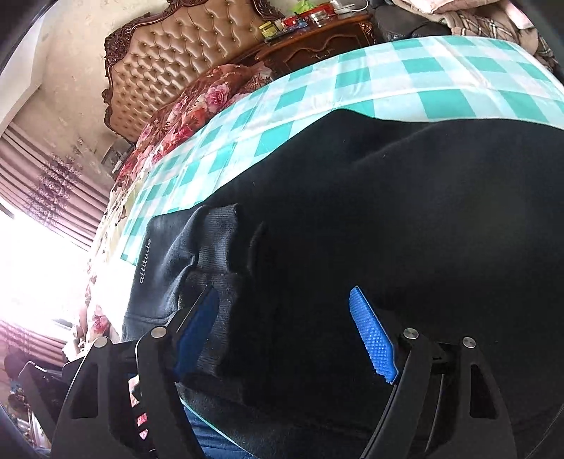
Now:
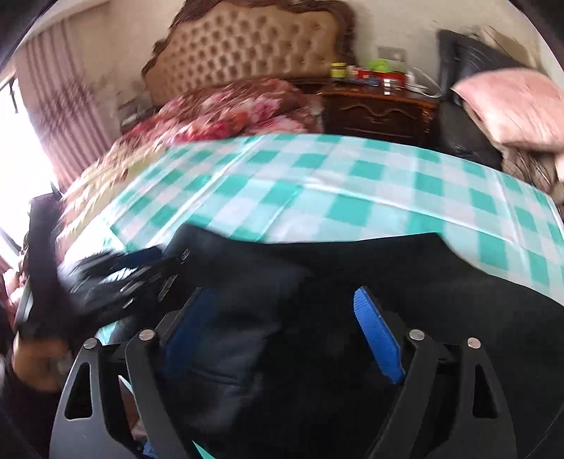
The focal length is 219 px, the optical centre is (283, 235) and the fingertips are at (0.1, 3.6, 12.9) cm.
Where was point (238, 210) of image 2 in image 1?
[195, 189]
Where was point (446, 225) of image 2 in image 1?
[378, 102]
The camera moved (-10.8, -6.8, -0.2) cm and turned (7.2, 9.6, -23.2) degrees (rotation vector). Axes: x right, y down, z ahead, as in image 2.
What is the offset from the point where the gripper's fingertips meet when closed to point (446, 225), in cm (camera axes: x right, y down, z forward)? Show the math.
In image 1: (378, 102)
Lens distortion: too large to triangulate
Estimated depth ≈ 24.6 cm
Right of the camera ≈ 23.1 cm
Down from the camera ≈ -1.4 cm
From the fingertips = (right, down, depth) − fingertips = (23.1, -1.4, 24.6) − (0.1, 3.6, 12.9) = (23.0, -5.0, 11.7) cm
Between the fingers? no
